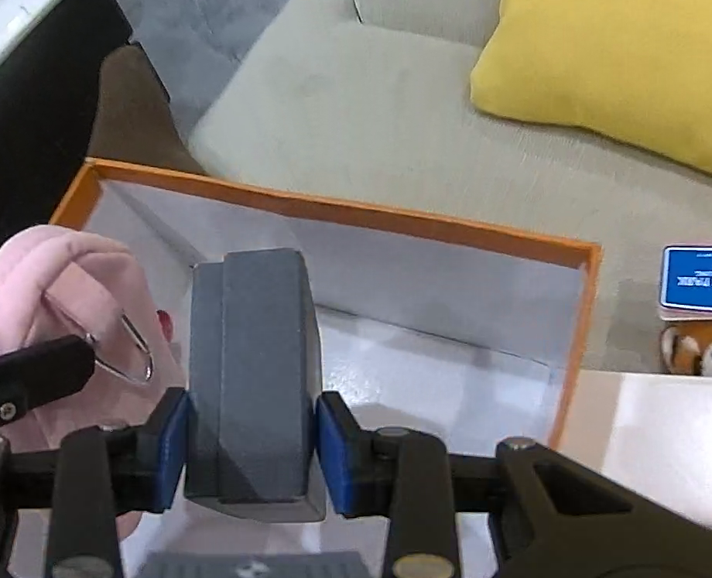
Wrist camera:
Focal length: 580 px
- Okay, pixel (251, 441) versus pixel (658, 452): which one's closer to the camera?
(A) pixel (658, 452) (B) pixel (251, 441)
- (B) pixel (251, 441)
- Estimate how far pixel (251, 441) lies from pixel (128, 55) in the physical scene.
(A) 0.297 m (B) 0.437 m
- (B) 0.437 m
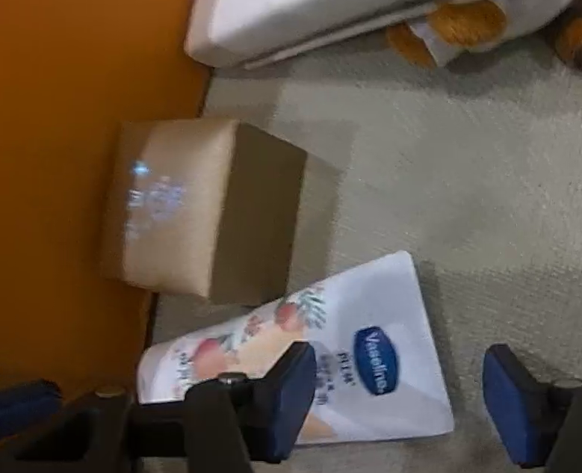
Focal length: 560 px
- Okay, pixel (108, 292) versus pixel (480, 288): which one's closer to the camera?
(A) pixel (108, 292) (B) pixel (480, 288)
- (B) pixel (480, 288)
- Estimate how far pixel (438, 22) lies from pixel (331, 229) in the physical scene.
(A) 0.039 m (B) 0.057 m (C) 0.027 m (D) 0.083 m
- (D) 0.083 m
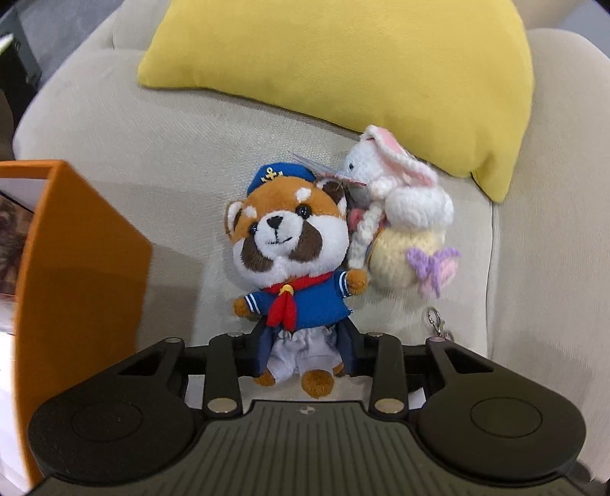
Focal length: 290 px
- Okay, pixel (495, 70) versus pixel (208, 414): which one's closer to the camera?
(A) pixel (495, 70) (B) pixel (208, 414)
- (B) pixel (208, 414)
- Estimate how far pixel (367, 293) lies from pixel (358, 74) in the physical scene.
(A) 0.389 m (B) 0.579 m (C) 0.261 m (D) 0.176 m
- (D) 0.176 m
